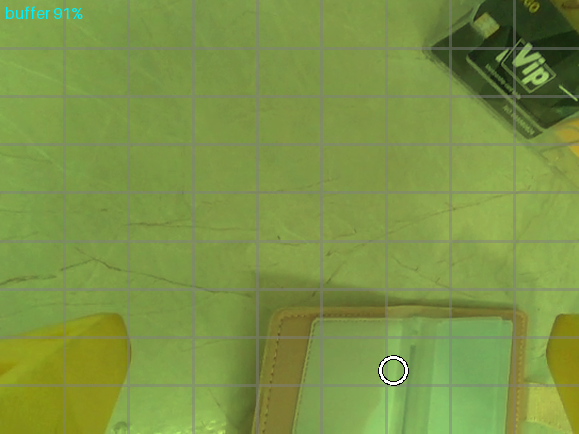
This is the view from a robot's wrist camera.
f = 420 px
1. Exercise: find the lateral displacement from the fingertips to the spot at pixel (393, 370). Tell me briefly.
Approximately 2.8 cm right.
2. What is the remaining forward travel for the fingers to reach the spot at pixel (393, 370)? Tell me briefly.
About 7.2 cm along the axis.
